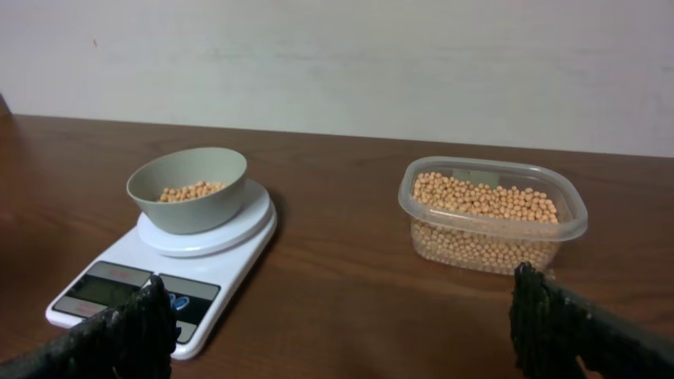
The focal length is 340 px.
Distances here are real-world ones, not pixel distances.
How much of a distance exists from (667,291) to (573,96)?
0.318 m

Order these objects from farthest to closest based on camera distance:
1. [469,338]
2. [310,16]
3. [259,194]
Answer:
[310,16]
[259,194]
[469,338]

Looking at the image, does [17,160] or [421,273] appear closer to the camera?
[421,273]

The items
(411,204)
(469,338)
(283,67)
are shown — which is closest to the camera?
(469,338)

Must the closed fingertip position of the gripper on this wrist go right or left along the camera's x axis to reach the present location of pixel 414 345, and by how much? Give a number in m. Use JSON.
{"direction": "right", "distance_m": 0.064}

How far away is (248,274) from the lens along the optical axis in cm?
34.4

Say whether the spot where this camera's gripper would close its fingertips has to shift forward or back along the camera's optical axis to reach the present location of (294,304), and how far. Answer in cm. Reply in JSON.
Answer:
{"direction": "forward", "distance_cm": 21.5}

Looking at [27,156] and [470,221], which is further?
[27,156]

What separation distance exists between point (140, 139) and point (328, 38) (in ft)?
1.363

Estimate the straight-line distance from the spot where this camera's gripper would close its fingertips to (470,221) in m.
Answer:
0.225

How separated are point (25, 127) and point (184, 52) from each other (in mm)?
445

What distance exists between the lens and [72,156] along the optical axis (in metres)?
0.615

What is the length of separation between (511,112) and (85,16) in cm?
81.1

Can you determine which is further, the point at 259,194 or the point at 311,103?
the point at 311,103

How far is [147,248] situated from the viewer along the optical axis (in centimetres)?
34.6

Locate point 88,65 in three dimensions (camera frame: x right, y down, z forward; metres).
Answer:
(-0.522, -0.260, 0.720)

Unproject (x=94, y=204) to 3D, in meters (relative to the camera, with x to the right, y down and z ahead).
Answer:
(-0.333, 0.024, 0.471)

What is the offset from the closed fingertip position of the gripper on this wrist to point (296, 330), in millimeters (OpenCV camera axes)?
(-31, 85, 193)

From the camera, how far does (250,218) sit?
361mm

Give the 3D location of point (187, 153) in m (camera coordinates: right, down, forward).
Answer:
(-0.171, -0.040, 0.401)

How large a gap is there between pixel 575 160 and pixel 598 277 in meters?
0.269

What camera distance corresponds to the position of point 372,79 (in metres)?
0.580

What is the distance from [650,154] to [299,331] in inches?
23.55

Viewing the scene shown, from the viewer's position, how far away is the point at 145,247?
13.70 inches

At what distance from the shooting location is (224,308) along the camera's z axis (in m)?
0.303

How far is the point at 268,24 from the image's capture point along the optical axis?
580 mm

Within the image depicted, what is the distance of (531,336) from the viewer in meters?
0.079
